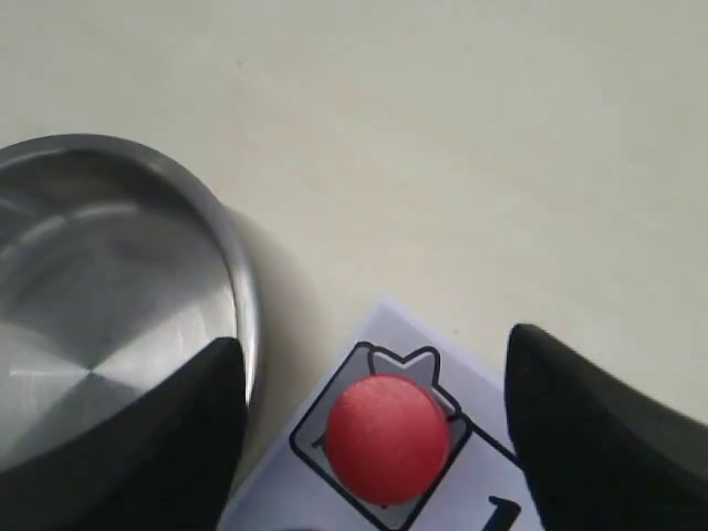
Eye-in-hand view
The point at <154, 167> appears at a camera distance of 0.21 m.
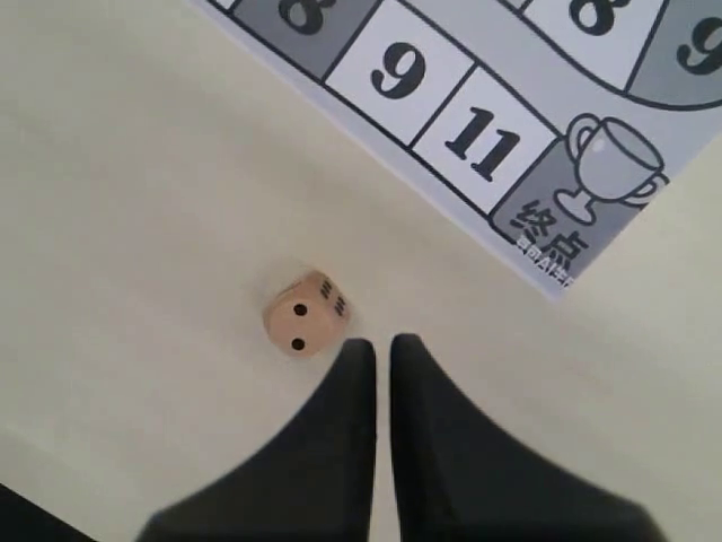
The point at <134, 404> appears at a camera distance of 0.28 m.
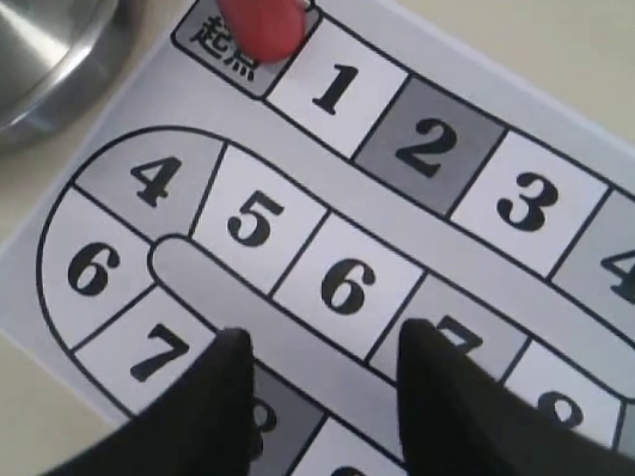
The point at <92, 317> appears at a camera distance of 0.25 m.
